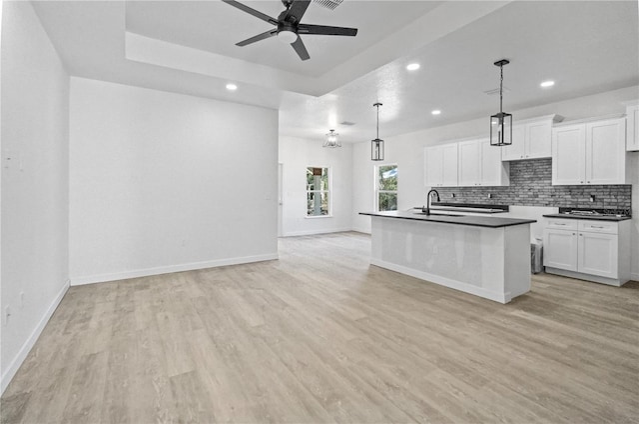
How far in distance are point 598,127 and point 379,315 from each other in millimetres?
4290

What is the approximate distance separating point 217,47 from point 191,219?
8.35 feet

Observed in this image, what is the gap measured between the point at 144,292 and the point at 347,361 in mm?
2866

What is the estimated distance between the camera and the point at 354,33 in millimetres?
2793

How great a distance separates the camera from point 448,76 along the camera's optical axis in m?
4.22

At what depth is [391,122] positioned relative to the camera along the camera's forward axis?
698cm

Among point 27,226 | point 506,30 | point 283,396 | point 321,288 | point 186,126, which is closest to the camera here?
point 283,396

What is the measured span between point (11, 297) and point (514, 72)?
216 inches

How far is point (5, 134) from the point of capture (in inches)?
82.4

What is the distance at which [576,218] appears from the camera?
15.1 ft

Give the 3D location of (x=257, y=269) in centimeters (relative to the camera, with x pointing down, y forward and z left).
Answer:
(92, 512, 100)

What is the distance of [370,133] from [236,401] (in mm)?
7410

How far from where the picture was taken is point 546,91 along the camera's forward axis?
480 centimetres

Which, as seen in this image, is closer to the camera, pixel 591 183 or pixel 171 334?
pixel 171 334

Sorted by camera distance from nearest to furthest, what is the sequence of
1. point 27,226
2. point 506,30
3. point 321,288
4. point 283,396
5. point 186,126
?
point 283,396, point 27,226, point 506,30, point 321,288, point 186,126

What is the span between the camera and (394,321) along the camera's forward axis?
3.04 metres

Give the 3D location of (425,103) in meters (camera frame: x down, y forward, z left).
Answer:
(-1.86, 5.50, -1.83)

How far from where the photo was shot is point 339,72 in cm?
452

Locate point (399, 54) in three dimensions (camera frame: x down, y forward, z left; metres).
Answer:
(-1.75, 3.56, -0.90)

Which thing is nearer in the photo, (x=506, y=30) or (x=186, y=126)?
(x=506, y=30)

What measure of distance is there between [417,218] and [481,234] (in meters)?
0.87

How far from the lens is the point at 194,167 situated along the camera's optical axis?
16.7 ft

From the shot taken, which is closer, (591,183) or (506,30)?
(506,30)
